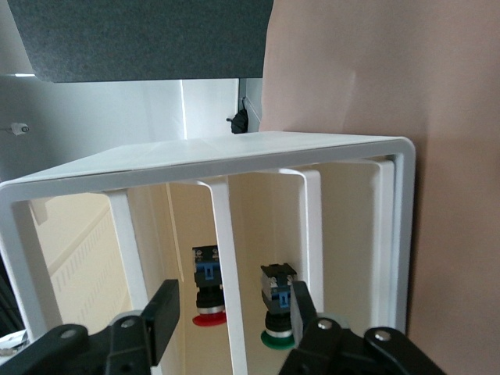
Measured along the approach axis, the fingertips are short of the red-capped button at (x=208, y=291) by fourteen centimetres.
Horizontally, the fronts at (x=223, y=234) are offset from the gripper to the left.
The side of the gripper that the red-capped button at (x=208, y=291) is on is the left.
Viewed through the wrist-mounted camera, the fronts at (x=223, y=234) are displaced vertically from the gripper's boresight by three centimetres up.
